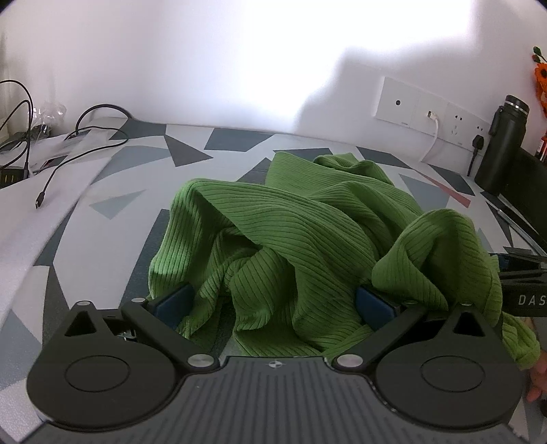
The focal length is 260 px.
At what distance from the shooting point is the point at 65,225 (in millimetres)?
183

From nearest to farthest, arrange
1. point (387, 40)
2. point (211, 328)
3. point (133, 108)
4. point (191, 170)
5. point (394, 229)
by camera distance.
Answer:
point (211, 328)
point (394, 229)
point (191, 170)
point (387, 40)
point (133, 108)

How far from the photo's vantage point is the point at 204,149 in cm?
34.8

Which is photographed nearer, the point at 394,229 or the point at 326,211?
the point at 326,211

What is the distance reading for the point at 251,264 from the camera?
12.5cm

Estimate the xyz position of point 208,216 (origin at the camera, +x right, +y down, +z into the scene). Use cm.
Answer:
(-3.6, -0.5, 13.7)

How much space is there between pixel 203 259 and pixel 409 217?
0.14 m

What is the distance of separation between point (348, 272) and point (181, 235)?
0.297 feet

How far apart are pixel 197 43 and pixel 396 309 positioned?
0.47 m

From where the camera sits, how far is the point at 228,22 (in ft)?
1.08

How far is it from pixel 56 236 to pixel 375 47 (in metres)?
0.55

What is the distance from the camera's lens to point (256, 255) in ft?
0.41

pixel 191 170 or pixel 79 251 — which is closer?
pixel 79 251

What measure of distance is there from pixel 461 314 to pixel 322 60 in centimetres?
44.5

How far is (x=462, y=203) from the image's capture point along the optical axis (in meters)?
0.35

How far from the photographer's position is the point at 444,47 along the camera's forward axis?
0.33m

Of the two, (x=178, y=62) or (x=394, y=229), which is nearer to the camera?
(x=394, y=229)

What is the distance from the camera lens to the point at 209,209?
136 mm

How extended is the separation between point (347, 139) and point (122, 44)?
0.49 metres

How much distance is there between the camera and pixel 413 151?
0.47 m

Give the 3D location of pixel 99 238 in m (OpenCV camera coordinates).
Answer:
(-0.148, 0.012, 0.179)

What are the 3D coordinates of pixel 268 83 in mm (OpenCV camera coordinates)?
(-10, -252, 401)

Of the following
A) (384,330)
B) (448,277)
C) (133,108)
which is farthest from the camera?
(133,108)
